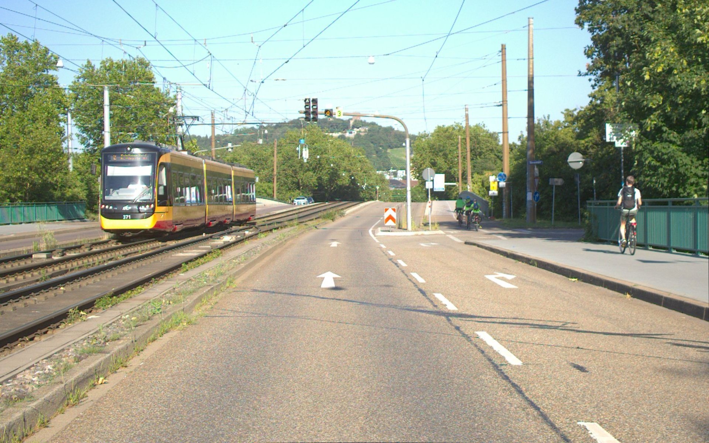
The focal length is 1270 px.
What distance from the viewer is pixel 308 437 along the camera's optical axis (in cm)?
816

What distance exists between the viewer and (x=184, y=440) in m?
8.06

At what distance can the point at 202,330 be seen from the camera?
14.8 metres

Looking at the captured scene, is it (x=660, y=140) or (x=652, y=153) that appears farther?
(x=652, y=153)

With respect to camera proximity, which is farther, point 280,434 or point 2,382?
point 2,382

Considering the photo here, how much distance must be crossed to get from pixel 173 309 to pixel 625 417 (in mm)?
8106

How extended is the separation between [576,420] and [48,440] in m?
3.58

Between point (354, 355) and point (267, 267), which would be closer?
point (354, 355)

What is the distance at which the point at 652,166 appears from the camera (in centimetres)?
3534

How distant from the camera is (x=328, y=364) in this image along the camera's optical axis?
461 inches

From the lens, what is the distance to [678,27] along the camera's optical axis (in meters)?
34.3

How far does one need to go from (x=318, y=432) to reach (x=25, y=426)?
1869mm

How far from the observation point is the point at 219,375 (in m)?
10.9

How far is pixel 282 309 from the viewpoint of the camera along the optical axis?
58.0ft

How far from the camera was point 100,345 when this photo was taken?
38.7 ft

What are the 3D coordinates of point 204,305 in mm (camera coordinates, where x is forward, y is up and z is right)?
(17632, -1220, -2060)

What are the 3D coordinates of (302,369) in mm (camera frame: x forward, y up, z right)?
(11371, -1360, -447)

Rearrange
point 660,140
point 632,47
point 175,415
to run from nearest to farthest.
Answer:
point 175,415, point 660,140, point 632,47

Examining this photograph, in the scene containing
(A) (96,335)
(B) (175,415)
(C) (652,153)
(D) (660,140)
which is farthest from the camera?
(C) (652,153)

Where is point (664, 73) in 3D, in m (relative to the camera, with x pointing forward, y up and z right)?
(32.88, 3.71, 8.11)

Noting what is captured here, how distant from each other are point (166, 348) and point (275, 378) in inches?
96.5

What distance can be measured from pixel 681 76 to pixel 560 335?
1970cm

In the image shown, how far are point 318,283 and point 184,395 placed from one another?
42.6ft
